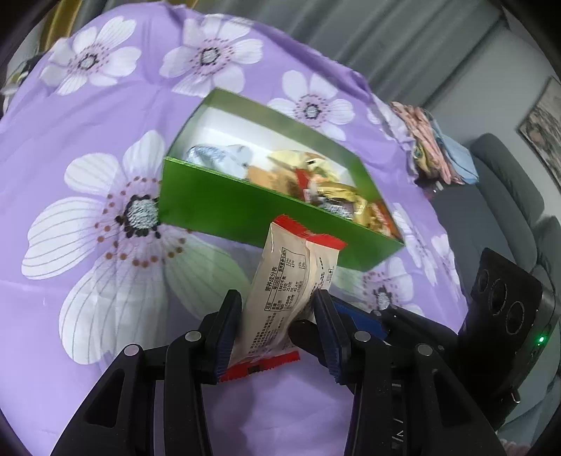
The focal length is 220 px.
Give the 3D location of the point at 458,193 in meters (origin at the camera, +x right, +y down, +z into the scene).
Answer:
(0.741, -0.188, 0.650)

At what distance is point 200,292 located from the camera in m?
0.156

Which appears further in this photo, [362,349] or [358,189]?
[358,189]

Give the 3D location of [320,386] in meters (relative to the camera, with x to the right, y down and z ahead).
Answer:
(0.036, 0.127, 0.152)

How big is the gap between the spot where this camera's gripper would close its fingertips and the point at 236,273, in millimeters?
64

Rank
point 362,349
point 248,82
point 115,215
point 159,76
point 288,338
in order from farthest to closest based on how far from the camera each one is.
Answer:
1. point 248,82
2. point 159,76
3. point 115,215
4. point 288,338
5. point 362,349

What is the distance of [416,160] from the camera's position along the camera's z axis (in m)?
0.650

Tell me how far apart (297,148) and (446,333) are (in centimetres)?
32.3

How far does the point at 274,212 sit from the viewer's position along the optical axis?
17.3 centimetres

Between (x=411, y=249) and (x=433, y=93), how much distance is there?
52.21 inches

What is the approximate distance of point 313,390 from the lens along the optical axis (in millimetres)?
147

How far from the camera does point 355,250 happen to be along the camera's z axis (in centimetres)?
23.0

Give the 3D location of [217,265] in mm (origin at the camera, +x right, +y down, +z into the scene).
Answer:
(-53, 22, 178)

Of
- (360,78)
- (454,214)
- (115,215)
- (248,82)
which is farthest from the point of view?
(454,214)

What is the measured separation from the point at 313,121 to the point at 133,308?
55.3 cm

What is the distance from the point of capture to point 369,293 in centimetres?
25.4

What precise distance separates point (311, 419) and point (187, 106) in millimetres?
454

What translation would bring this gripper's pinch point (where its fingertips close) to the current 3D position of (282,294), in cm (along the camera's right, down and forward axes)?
(0.2, -0.9, -3.0)

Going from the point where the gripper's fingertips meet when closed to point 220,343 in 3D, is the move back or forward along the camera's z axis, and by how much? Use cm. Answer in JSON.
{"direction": "back", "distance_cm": 5.6}

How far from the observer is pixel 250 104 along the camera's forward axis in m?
0.264

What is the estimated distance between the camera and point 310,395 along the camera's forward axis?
0.143m

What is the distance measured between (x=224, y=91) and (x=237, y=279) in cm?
24.9

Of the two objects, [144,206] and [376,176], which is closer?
[144,206]

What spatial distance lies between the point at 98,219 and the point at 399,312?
26.2 cm

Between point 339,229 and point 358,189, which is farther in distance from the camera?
point 358,189

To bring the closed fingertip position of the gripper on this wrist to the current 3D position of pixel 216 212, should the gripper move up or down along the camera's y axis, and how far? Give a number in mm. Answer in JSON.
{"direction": "up", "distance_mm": 56}

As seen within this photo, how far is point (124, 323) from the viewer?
4.41 inches
